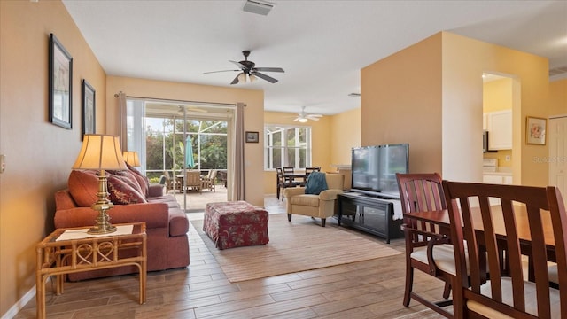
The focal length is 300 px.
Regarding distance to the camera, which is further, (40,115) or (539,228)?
(40,115)

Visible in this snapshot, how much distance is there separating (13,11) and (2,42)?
303 mm

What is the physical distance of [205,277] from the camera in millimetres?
2832

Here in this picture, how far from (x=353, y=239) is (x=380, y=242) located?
1.16 feet

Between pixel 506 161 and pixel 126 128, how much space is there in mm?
7111

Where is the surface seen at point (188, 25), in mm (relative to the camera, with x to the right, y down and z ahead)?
(-1153, -1625, 3613)

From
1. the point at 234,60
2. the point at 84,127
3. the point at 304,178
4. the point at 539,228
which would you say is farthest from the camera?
the point at 304,178

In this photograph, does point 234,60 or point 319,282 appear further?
point 234,60

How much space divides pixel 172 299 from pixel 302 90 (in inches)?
216

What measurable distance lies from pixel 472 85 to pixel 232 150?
4.62 m

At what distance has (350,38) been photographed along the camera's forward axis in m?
3.99

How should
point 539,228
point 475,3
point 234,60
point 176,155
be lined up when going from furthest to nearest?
1. point 176,155
2. point 234,60
3. point 475,3
4. point 539,228

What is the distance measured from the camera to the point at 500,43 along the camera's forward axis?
4180 millimetres

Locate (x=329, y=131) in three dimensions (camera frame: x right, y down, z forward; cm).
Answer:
(162, -99, 1062)

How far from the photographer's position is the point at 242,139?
21.6 ft

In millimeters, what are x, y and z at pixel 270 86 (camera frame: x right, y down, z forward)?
(-280, -1594, 6512)

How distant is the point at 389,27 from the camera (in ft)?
12.0

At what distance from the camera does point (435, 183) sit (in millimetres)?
2436

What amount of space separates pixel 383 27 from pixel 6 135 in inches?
149

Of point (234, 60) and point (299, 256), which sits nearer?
point (299, 256)

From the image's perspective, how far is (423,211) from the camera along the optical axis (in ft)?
7.32

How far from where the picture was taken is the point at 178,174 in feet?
21.7

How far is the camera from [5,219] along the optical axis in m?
2.00
